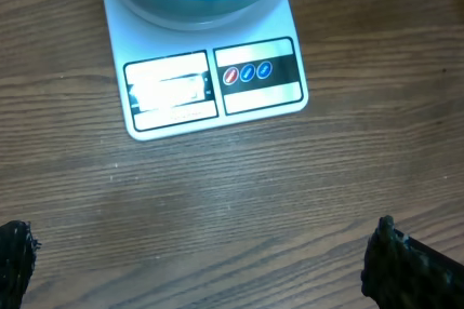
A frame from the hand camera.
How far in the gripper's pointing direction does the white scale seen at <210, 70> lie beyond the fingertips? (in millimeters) 203 mm
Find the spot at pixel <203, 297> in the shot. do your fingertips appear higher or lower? higher
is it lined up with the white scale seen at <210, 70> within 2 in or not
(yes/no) yes
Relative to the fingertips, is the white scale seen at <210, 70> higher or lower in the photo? higher
